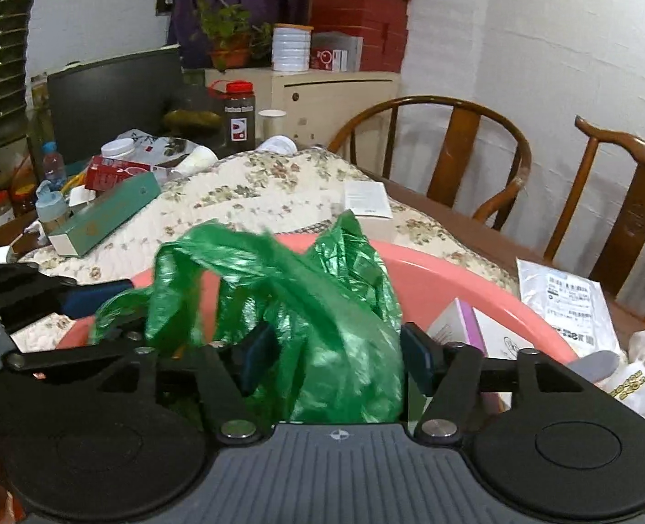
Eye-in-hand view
- the green box located at [101, 216] observed depth (centimeters): 35
- the floral quilt located at [256, 189] observed depth (centimeters): 51
- the basin located at [466, 280] observed depth (centimeters): 27
- pixel [451, 115] observed depth (centimeters): 118
- the bag located at [320, 307] observed depth (centimeters): 12
- the parcel located at [567, 298] observed depth (centimeters): 37
